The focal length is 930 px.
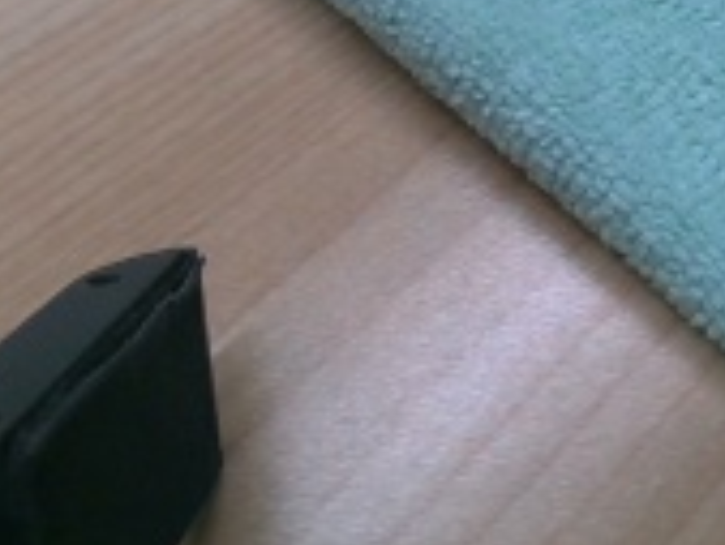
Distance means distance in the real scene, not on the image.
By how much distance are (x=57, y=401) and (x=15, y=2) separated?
3.32 inches

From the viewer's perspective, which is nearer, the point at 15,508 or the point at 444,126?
the point at 15,508

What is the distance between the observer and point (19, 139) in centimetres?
12.6

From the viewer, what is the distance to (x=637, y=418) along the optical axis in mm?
101

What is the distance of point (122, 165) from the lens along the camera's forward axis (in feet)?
0.404

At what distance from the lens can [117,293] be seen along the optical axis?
0.082 metres

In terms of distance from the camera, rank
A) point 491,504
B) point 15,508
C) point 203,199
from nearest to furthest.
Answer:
point 15,508 < point 491,504 < point 203,199

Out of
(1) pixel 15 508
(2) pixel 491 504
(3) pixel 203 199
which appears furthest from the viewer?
(3) pixel 203 199

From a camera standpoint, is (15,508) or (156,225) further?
(156,225)

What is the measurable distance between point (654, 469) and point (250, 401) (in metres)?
0.046

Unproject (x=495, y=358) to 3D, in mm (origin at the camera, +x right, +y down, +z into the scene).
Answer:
(16, 10, 106)

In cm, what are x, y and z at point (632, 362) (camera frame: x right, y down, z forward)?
(3.1, 1.0, 10.4)

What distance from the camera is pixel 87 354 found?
7.4 cm

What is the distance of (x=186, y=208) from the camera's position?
0.119 metres

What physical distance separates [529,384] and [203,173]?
0.160 feet

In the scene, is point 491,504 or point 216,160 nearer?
point 491,504

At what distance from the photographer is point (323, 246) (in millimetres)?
115

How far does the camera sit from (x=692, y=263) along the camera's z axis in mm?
93

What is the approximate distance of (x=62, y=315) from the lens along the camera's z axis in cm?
8.0

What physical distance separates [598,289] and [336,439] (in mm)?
35

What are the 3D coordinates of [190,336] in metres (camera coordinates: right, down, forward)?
(-0.015, 0.006, 0.086)

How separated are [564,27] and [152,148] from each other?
54mm
